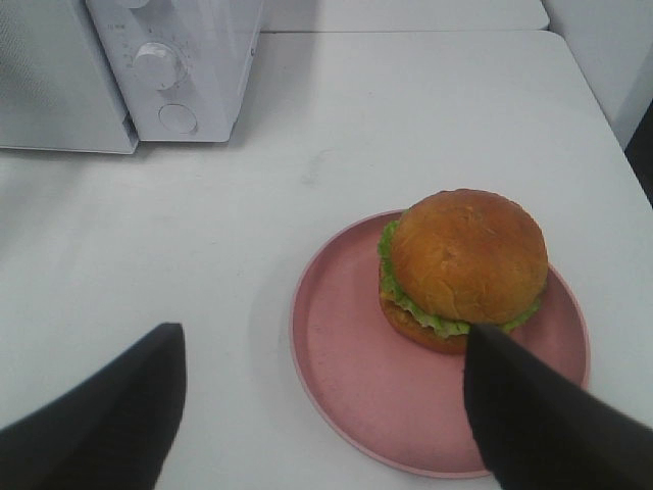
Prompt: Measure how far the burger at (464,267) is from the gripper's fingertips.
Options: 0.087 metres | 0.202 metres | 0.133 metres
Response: 0.202 metres

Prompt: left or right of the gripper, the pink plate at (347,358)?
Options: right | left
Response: right

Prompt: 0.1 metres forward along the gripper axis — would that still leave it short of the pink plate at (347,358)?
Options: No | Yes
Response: Yes

